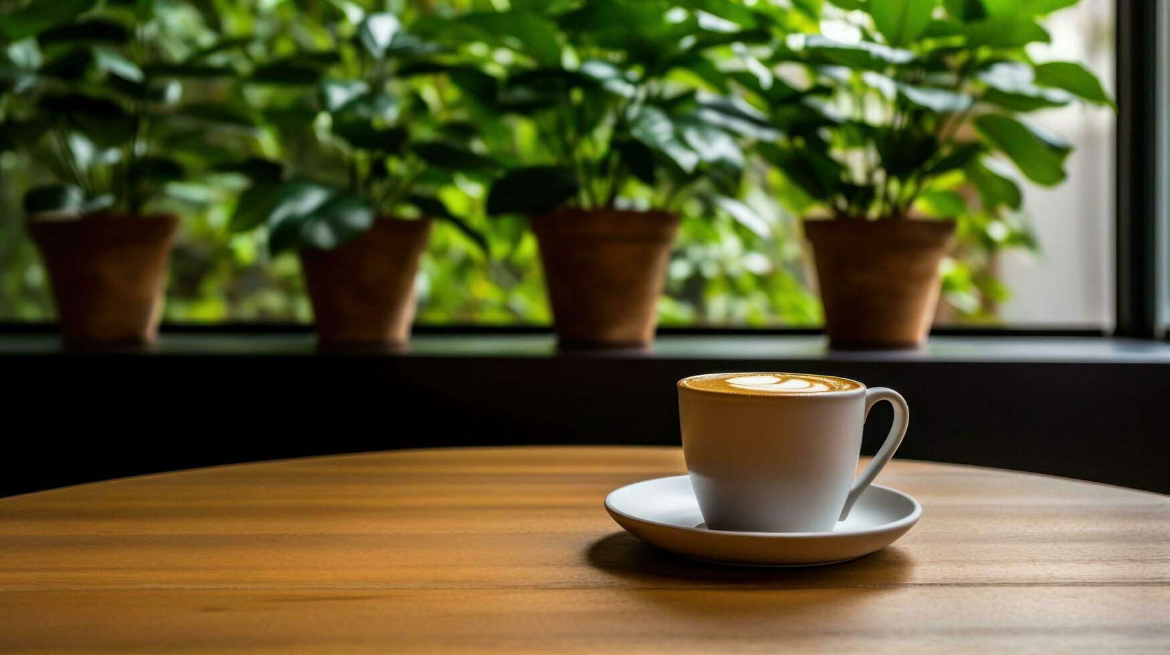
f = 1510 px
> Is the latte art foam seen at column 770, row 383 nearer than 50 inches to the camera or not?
yes
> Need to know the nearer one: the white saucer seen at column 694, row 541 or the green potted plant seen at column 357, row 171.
white saucer
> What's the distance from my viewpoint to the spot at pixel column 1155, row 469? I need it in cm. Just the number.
138.9
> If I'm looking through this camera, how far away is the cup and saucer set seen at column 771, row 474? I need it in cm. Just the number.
70.4
